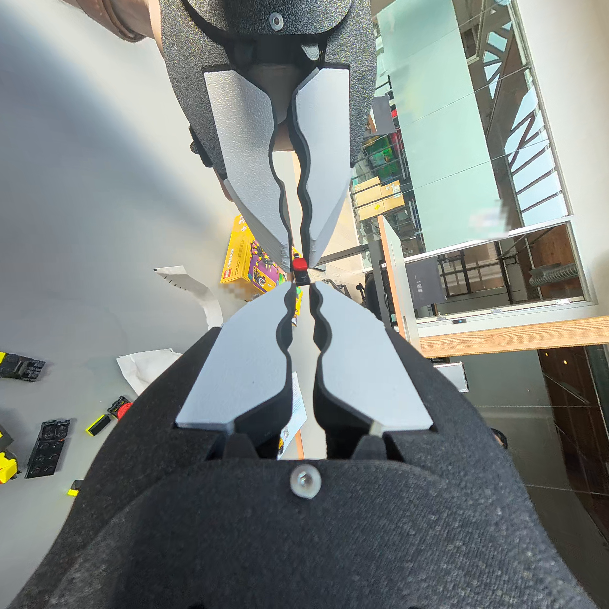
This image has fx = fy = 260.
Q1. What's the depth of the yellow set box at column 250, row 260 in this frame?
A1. 0.391 meters

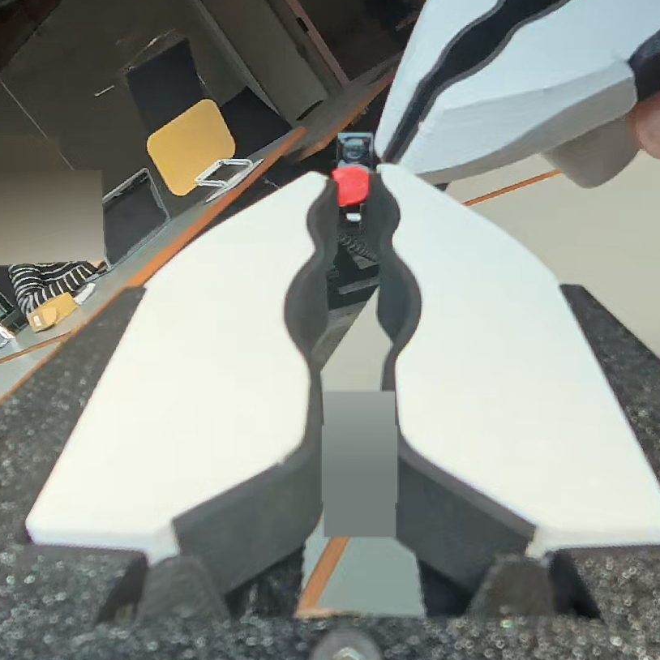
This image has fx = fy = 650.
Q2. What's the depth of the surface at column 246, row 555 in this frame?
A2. 0.076 meters

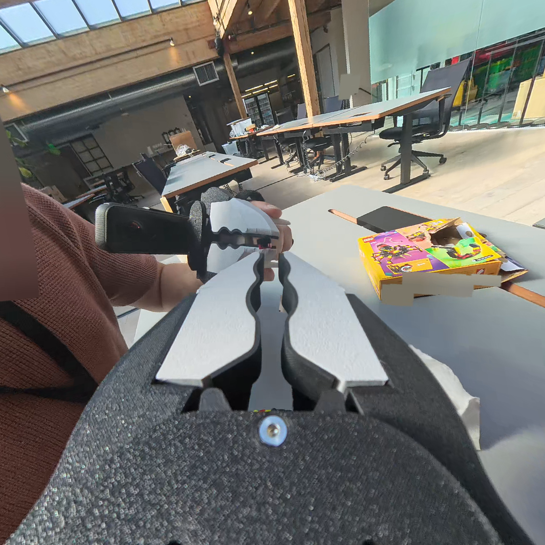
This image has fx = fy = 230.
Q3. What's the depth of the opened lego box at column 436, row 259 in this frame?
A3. 0.345 meters

